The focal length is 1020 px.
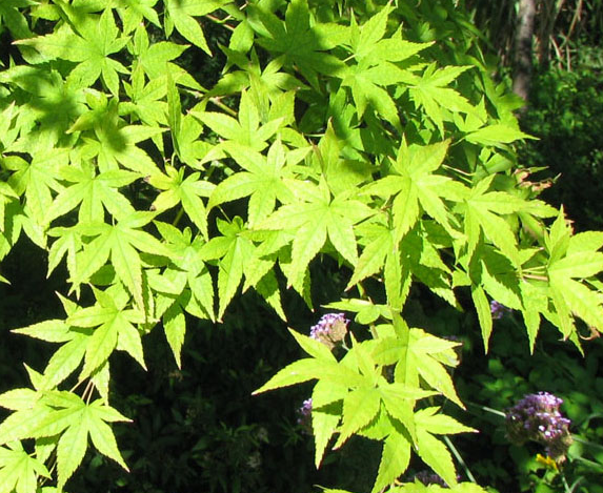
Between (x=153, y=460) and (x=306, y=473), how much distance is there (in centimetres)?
49

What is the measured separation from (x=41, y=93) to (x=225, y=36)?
281cm

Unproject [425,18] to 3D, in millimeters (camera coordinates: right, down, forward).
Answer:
(212, -391, 1731)

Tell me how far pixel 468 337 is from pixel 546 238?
238cm

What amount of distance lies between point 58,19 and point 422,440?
798mm

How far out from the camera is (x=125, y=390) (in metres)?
3.24

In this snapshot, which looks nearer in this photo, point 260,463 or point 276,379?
point 276,379

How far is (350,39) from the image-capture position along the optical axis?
141cm

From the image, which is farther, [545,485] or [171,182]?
[545,485]

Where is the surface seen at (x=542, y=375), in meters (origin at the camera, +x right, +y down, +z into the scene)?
(0.84, 0.45, 3.70)

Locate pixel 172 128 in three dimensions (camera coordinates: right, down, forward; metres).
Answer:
(-0.18, -0.16, 1.39)

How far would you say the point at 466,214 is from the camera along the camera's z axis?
4.29 feet

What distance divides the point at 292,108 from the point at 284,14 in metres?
0.21

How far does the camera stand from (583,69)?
228 inches

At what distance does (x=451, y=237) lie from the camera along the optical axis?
1.31 m

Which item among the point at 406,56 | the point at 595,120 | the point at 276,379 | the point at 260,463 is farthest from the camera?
the point at 595,120

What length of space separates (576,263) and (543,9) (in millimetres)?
4922

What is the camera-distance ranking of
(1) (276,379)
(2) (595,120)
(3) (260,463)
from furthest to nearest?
(2) (595,120) → (3) (260,463) → (1) (276,379)

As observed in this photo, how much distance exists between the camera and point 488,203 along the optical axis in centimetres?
131

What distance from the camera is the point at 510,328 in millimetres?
3979

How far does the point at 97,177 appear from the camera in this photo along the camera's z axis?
1.36 metres

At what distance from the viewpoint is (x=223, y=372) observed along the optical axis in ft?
11.0

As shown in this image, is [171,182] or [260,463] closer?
[171,182]
